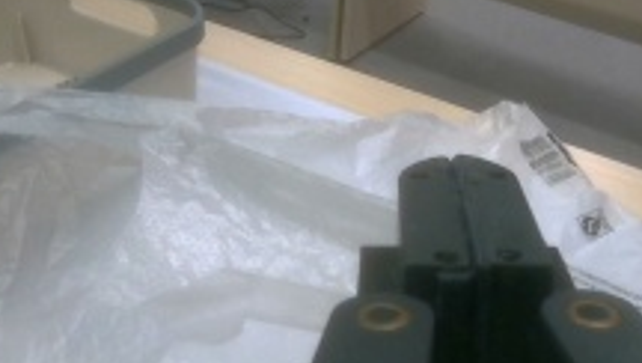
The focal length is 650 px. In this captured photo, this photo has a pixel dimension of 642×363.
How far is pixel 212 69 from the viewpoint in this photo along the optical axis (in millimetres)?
545

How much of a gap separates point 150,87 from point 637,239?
0.941ft

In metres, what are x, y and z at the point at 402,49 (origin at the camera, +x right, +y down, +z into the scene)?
(0.278, -0.443, 2.138)

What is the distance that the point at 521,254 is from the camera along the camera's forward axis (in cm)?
8.0

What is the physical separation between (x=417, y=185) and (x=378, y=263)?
0.088 ft

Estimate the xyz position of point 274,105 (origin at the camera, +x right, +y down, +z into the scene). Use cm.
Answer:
(-3.4, -5.8, 50.2)

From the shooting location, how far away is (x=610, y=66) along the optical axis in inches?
85.67

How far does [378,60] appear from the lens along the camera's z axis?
81.17 inches

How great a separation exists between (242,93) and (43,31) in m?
0.15

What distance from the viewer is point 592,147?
1.76 meters

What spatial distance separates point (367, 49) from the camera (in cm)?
210.2

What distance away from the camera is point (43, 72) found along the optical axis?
1.674 feet

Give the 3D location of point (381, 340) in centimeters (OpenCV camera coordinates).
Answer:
(0.6, 1.6, 6.6)

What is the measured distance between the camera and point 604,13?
1504 mm

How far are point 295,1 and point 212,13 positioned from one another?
0.33m

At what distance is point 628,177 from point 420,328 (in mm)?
473

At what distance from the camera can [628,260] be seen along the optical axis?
31.1 centimetres
